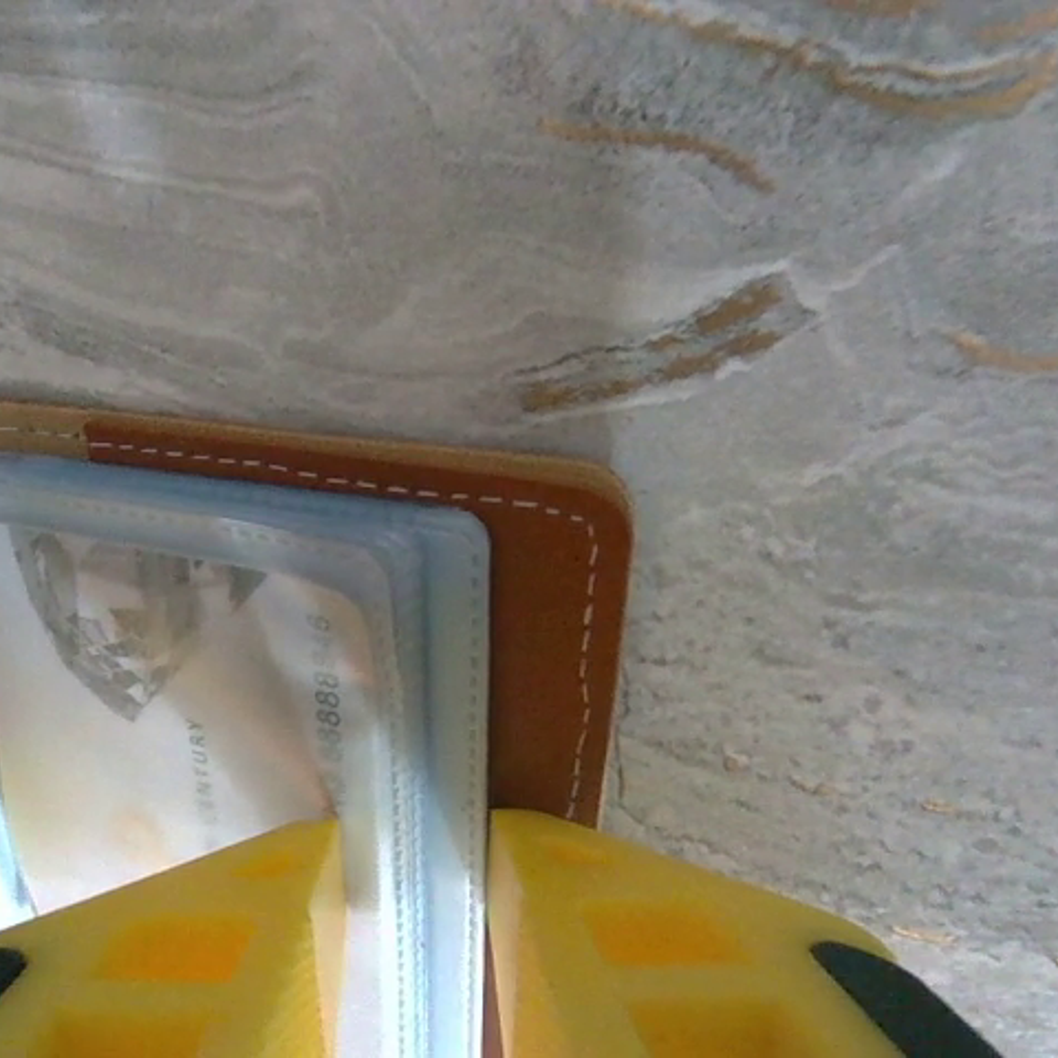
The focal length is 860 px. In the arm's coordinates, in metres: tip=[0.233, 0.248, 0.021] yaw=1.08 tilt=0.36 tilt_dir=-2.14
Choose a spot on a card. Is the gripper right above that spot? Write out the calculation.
Card: at (188, 706)
Spot straight below the gripper: (420, 855)
Error right in the image ≈ -0.026 m
Error up in the image ≈ 0.015 m
Image right, in the arm's axes = (cos(yaw), sin(yaw)) = (cos(1.08), sin(1.08)) = (0.471, 0.882)
Image up, in the arm's axes = (-sin(yaw), cos(yaw)) = (-0.882, 0.471)
Move = error right × image right + error up × image up = -0.026 × (0.471, 0.882) + 0.015 × (-0.882, 0.471) = (-0.025, -0.016) m
Target = tip + move = (0.233, 0.248) + (-0.025, -0.016) = (0.208, 0.232) m
Length of the move = √((-0.025)² + (-0.016)²) = 0.030 m
Lined up (within 0.02 m)? 0.030 ≥ 0.02, so no
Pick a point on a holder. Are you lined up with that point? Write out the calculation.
Holder: at (552, 574)
Spot straight below the gripper: (420, 855)
Error right in the image ≈ 0.012 m
Error up in the image ≈ 0.033 m
Image right, in the arm's axes = (cos(yaw), sin(yaw)) = (cos(1.08), sin(1.08)) = (0.471, 0.882)
Image up, in the arm's axes = (-sin(yaw), cos(yaw)) = (-0.882, 0.471)
Move = error right × image right + error up × image up = 0.012 × (0.471, 0.882) + 0.033 × (-0.882, 0.471) = (-0.023, 0.026) m
Target = tip + move = (0.233, 0.248) + (-0.023, 0.026) = (0.210, 0.274) m
Length of the move = √((-0.023)² + 0.026²) = 0.035 m
Lined up (within 0.02 m)? 0.035 ≥ 0.02, so no
